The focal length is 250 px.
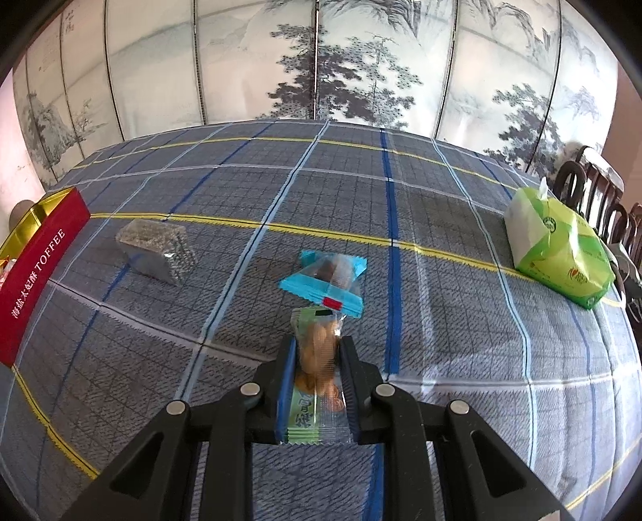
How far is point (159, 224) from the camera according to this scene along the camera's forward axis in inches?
5.61

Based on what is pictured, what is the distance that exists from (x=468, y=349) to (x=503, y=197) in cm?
27.8

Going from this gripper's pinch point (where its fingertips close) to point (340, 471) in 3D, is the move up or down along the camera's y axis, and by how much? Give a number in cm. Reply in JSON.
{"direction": "down", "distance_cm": 5.2}

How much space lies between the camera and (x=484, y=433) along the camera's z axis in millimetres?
48

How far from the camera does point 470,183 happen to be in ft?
0.908

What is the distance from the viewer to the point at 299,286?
0.123 m

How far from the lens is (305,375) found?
0.102 meters

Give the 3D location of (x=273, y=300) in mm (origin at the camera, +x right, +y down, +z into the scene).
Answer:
(-26, 14, 148)

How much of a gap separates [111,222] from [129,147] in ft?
1.247

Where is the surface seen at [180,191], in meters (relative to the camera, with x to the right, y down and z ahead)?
(-0.153, -0.096, 0.235)

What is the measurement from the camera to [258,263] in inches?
6.55

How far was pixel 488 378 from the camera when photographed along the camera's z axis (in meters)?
0.112

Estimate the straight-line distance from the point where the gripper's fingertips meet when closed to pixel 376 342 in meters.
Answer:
0.032

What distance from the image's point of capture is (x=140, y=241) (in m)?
0.132

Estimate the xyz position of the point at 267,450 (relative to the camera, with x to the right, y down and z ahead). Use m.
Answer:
(-0.023, 0.080, 0.092)

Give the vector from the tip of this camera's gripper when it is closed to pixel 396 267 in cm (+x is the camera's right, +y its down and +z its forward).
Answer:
(5.5, -4.3, 3.8)

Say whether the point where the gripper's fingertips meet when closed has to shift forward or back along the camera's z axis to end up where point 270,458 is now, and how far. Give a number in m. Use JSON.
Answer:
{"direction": "back", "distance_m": 0.040}

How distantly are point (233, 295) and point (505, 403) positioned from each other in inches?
7.20

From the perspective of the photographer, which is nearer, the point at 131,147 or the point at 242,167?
the point at 242,167

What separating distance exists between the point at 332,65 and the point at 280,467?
3.181ft

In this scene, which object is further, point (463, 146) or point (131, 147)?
point (463, 146)

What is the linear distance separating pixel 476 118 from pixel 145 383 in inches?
45.64

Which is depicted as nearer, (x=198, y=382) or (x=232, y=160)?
(x=198, y=382)

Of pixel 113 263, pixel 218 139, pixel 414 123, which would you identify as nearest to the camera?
pixel 113 263

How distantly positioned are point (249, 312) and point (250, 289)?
0.058 feet

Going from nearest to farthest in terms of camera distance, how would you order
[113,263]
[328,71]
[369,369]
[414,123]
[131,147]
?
[369,369], [113,263], [131,147], [328,71], [414,123]

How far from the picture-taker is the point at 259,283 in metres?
0.155
